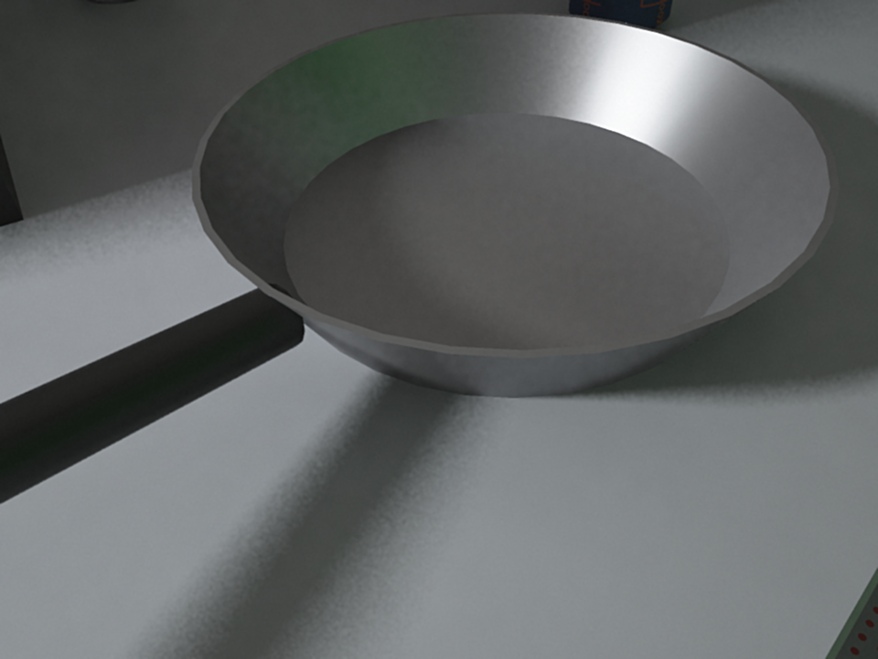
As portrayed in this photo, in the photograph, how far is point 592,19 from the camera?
1.204ft

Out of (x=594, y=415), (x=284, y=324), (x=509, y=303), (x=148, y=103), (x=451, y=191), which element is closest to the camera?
(x=284, y=324)

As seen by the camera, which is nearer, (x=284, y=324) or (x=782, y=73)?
(x=284, y=324)

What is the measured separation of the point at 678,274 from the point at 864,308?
0.068m

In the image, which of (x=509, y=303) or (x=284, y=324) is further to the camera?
(x=509, y=303)

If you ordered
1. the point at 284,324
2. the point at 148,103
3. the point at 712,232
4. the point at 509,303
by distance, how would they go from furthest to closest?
the point at 148,103 → the point at 712,232 → the point at 509,303 → the point at 284,324

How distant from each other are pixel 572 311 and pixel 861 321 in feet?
0.346

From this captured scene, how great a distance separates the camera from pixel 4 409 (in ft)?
0.591

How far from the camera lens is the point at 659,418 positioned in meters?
0.246

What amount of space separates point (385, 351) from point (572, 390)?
0.068m

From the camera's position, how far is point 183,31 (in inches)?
19.07

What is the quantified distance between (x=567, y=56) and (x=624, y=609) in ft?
0.897

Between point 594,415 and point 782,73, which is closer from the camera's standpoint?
point 594,415

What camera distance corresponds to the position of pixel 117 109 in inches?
16.20

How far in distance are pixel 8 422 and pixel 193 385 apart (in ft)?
0.150

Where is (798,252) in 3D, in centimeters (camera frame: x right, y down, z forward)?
(11.4, -2.5, 23.9)

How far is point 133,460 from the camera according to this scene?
241mm

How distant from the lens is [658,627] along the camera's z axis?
0.197 meters

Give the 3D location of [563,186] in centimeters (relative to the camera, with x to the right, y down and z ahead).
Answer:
(5.6, -6.4, 33.7)

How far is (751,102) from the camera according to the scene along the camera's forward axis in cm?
32.0

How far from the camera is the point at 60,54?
18.31 inches

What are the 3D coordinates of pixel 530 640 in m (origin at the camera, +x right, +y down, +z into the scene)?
(0.024, 0.081, 0.196)

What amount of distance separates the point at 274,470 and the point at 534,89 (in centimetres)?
24.3
